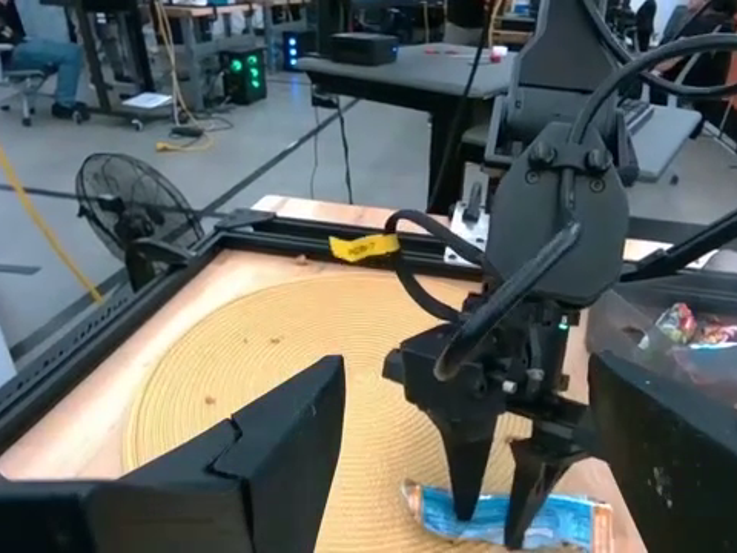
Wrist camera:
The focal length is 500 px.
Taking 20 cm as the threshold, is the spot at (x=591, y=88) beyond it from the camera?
Yep.
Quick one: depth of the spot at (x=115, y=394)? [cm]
42.7
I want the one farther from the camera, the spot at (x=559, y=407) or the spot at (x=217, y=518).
spot at (x=559, y=407)
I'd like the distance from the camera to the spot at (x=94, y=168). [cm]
181.7
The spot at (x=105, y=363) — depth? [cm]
45.9
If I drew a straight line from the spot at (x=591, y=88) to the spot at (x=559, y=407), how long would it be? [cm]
17.6
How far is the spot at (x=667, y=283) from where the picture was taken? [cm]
48.9
